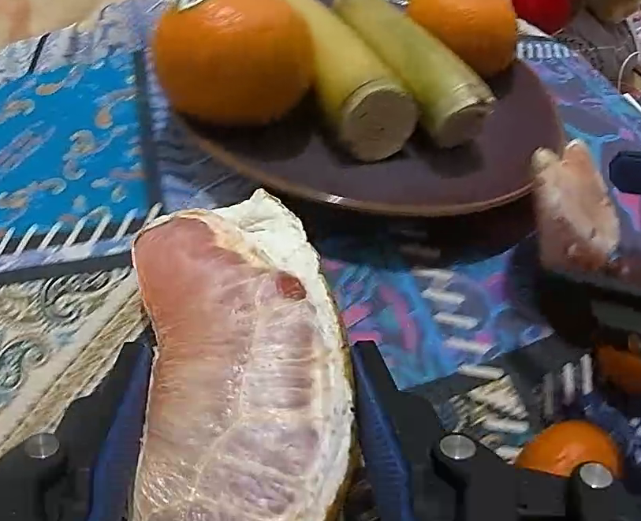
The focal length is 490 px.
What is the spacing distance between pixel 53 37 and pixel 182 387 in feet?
1.224

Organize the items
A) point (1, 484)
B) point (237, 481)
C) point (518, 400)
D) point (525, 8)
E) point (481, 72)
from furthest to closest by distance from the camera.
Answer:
point (525, 8)
point (481, 72)
point (518, 400)
point (237, 481)
point (1, 484)

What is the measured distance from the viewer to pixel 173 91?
168 millimetres

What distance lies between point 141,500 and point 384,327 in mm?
94

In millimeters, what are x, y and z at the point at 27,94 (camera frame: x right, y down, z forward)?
(-152, -87, 209)

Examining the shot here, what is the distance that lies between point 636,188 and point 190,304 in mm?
186

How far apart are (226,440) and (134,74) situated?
0.204m

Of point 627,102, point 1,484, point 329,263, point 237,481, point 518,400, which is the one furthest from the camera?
point 627,102

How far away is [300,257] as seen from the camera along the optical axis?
0.130 meters

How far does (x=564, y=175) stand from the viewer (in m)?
0.146

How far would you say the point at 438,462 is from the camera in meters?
0.076

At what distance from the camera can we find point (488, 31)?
0.215 m

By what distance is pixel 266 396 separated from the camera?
0.105m

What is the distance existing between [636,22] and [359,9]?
88.9cm

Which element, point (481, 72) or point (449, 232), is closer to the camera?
point (449, 232)

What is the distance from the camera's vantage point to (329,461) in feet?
0.330

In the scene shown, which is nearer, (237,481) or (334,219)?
(237,481)

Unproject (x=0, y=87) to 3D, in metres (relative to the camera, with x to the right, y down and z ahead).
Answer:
(-0.172, -0.094, 0.209)

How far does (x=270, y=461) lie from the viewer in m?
0.098

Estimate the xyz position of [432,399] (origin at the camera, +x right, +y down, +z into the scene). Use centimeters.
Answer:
(3.6, 4.3, 14.4)

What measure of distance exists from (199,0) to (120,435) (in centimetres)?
15.1

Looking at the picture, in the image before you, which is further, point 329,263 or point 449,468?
point 329,263

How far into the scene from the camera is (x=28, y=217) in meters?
0.168
